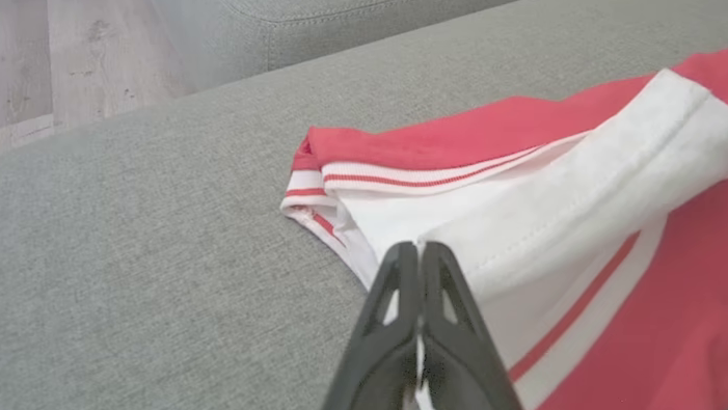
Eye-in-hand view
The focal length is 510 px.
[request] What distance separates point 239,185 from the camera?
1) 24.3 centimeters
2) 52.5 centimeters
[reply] 1) 24.3 centimeters
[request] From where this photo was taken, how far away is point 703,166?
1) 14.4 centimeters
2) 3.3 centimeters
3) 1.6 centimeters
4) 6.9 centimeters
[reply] 1) 14.4 centimeters
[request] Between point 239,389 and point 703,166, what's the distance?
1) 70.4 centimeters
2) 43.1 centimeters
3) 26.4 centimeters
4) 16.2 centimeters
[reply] 4) 16.2 centimeters
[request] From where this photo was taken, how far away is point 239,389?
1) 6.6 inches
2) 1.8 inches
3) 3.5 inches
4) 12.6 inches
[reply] 1) 6.6 inches
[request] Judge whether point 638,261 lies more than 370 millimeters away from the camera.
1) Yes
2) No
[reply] 2) No
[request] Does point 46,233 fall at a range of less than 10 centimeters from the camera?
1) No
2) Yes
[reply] 1) No
